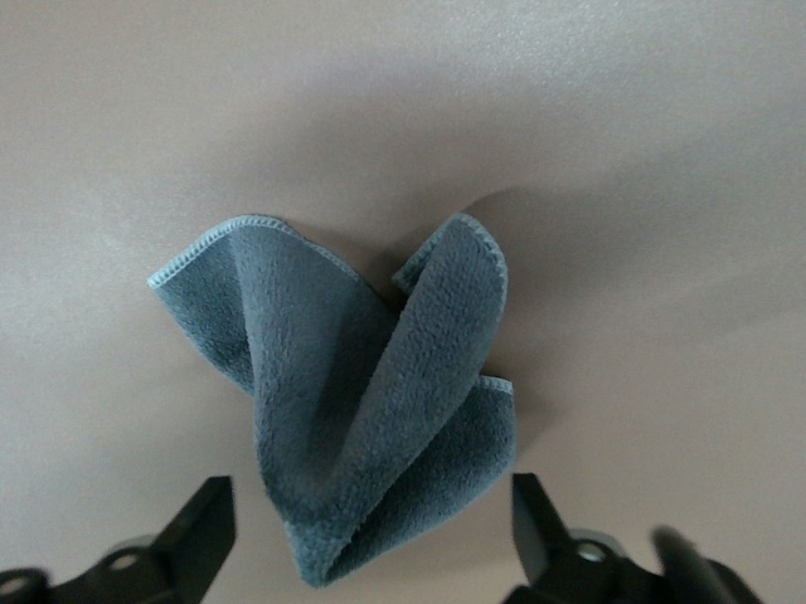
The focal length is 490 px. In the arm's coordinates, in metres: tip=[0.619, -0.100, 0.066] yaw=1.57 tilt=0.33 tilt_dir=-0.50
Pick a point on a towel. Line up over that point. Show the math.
Towel: at (365, 415)
Going straight down, the gripper lands at: (374, 481)
Offset right in the picture: about -0.003 m
Offset up in the picture: about 0.023 m
Picture right, in the arm's axes = (cos(yaw), sin(yaw)) = (cos(1.57), sin(1.57)) = (0.001, 1.000)
Picture up, in the arm's axes = (-sin(yaw), cos(yaw)) = (-1.000, 0.001)
Move = offset right * picture right + offset up * picture up = -0.003 * (0.001, 1.000) + 0.023 * (-1.000, 0.001) = (-0.023, -0.003) m
Goal = tip + move = (0.619, -0.100) + (-0.023, -0.003) = (0.596, -0.103) m
Length of the move = sqrt((-0.023)^2 + (-0.003)^2) = 0.023 m
Lined up before moving (within 0.02 m)? 0.023 >= 0.02, so no
